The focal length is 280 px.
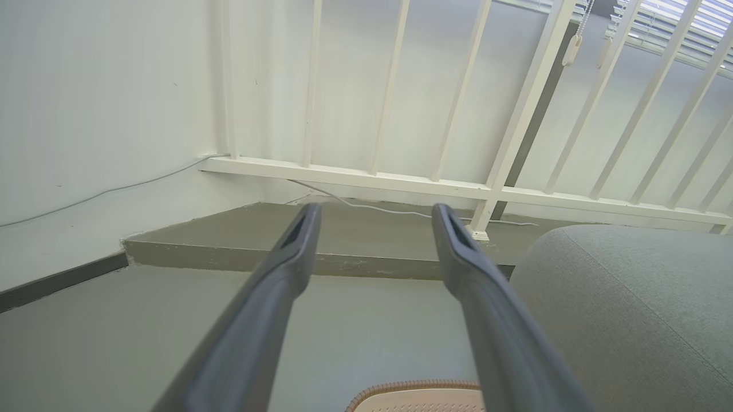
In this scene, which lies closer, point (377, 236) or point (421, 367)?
point (421, 367)

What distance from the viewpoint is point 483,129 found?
3.348ft

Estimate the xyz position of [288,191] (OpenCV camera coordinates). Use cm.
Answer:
(-26.6, -2.0, 96.6)

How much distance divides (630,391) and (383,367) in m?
0.40

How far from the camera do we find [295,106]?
2.912 ft

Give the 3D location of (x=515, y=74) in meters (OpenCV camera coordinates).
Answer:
(0.510, -0.417, 0.935)

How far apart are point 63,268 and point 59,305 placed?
80 millimetres

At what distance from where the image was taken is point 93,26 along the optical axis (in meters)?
0.46

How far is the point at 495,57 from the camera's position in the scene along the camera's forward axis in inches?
35.66

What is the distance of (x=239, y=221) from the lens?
2.669 feet

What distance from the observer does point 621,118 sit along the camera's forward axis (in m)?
0.89

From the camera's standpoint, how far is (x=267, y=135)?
85.4 cm

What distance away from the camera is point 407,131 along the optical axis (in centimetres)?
100.4

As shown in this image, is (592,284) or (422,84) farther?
(422,84)

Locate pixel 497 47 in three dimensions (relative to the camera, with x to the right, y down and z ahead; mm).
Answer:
(431, -488, 891)

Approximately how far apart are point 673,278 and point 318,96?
0.94 m

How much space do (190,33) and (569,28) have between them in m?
0.96

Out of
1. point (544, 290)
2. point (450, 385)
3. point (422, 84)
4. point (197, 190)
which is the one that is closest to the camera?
point (450, 385)

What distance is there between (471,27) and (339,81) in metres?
0.44

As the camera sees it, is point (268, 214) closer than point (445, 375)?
No

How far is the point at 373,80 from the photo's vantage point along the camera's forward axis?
916 mm

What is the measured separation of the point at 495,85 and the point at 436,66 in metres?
0.22

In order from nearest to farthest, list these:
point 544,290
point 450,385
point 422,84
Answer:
1. point 450,385
2. point 544,290
3. point 422,84
